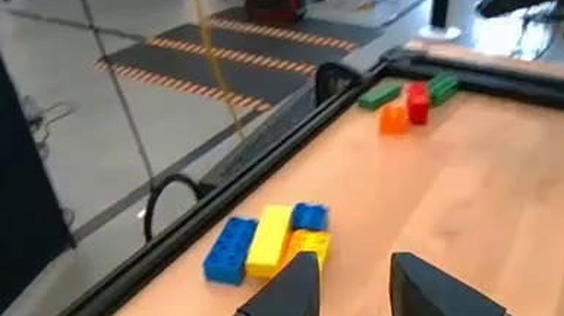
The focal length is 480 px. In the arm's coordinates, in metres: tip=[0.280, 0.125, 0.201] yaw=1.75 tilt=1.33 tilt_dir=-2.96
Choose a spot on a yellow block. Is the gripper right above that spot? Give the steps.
Yellow block: pixel (267, 247)
Where the gripper would land: below the image
Error right in the image: about -0.047 m
Error up in the image: about 0.213 m
Image right, in the arm's axes = (cos(yaw), sin(yaw)) = (cos(1.75), sin(1.75)) = (-0.178, 0.984)
Image up, in the arm's axes = (-sin(yaw), cos(yaw)) = (-0.984, -0.178)
Move = error right * image right + error up * image up = -0.047 * (-0.178, 0.984) + 0.213 * (-0.984, -0.178) = (-0.201, -0.084) m
New position = tip + move = (0.280, 0.125) + (-0.201, -0.084) = (0.079, 0.041) m
Length of the move = sqrt((-0.201)^2 + (-0.084)^2) = 0.218 m
Lined up (within 0.02 m)? 0.218 >= 0.02, so no
